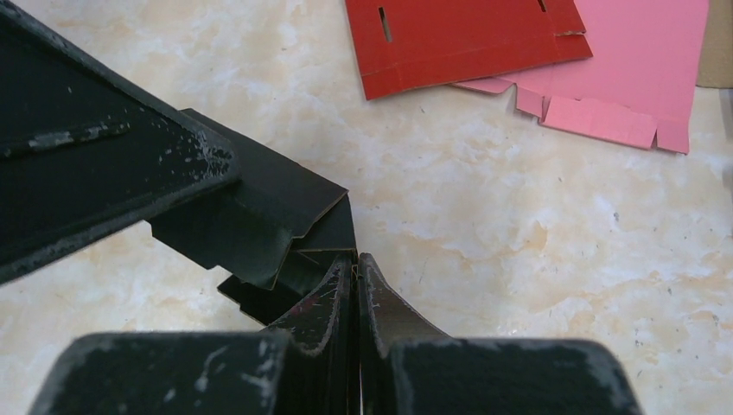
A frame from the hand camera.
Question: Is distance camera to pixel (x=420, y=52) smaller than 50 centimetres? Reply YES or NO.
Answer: YES

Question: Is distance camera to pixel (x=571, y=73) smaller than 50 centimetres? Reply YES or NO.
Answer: YES

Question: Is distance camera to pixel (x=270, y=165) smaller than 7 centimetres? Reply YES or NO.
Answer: NO

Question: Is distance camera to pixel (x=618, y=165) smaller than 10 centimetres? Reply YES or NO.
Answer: NO

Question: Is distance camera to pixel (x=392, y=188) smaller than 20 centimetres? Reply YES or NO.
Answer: NO

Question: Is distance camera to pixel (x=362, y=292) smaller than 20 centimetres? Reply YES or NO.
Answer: YES

